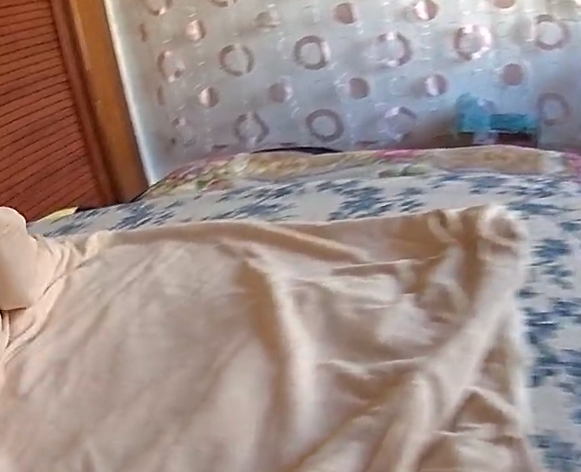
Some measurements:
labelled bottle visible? no
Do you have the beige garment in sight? yes
